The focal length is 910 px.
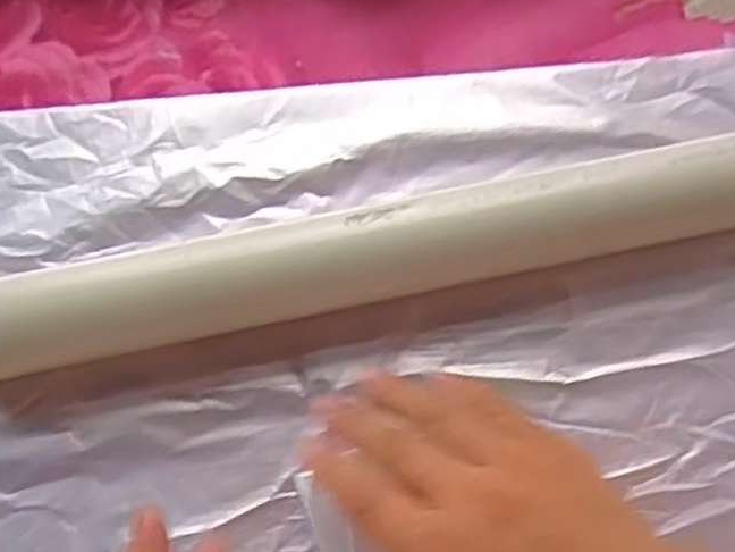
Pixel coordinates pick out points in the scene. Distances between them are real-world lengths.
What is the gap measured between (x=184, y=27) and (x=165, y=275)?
14.2cm

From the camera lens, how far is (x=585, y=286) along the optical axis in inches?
15.00

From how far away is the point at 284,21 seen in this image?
0.425 m

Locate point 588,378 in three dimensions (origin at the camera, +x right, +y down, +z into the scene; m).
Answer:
(0.091, 0.043, 0.370)

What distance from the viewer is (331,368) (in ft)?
1.225

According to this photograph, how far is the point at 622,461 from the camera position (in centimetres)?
35.8

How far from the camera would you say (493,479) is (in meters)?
0.288

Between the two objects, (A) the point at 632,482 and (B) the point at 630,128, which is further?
(B) the point at 630,128

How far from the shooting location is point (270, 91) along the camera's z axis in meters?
0.415

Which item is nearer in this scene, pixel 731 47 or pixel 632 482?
pixel 632 482

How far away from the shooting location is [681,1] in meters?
0.431

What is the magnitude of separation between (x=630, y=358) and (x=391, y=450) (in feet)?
0.401

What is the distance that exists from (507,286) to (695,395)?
0.293 feet

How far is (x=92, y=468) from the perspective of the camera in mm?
362

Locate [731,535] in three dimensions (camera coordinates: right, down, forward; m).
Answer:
(0.143, 0.102, 0.349)

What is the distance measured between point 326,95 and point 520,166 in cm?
9.3

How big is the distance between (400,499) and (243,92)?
207 mm

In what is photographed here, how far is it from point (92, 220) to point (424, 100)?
6.16 inches

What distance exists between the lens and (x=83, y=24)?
1.400 ft

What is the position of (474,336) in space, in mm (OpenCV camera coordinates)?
(45, 26, 377)
